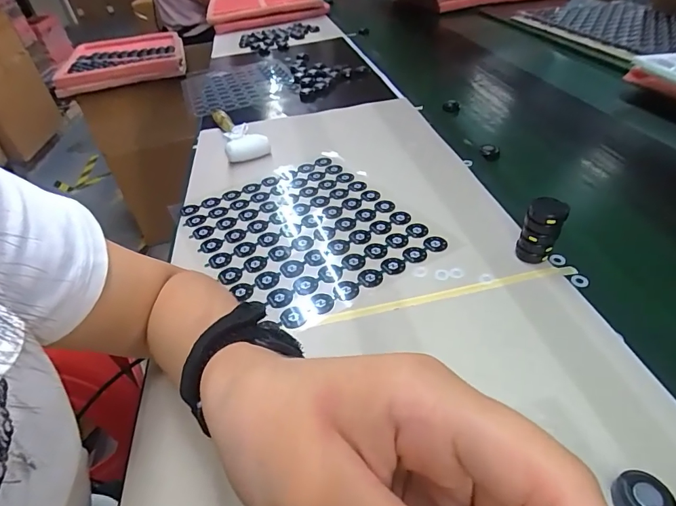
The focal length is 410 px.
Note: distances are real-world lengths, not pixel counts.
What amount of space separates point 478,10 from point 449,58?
162 mm

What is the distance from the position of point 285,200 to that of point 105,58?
59.54 inches

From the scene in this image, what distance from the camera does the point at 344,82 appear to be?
0.871m

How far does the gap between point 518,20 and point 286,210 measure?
1.020 m

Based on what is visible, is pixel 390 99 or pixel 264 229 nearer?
pixel 264 229

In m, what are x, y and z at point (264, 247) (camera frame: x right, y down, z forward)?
(-0.080, -0.006, 0.446)

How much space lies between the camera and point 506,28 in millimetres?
1160

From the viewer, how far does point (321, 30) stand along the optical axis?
1276 millimetres

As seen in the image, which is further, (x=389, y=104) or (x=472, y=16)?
(x=472, y=16)

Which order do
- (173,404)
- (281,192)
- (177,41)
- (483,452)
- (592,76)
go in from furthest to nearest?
(177,41) > (592,76) > (281,192) > (173,404) > (483,452)

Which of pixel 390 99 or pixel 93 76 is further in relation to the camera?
pixel 93 76

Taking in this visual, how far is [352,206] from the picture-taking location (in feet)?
1.612

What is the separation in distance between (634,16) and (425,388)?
131.7 cm

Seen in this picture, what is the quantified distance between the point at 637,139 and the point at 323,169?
443 millimetres

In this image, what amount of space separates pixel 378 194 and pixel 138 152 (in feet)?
4.056

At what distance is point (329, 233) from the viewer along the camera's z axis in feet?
1.497

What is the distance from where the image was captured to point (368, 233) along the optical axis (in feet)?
1.472

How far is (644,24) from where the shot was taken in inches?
39.45

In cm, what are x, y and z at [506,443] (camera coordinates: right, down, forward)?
(3.4, 3.9, 8.5)

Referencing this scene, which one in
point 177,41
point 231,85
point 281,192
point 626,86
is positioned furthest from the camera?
point 177,41

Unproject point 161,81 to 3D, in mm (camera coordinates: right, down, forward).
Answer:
(-601, -584, 1401)

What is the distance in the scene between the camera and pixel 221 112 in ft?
2.431

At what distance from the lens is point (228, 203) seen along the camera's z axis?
525 mm
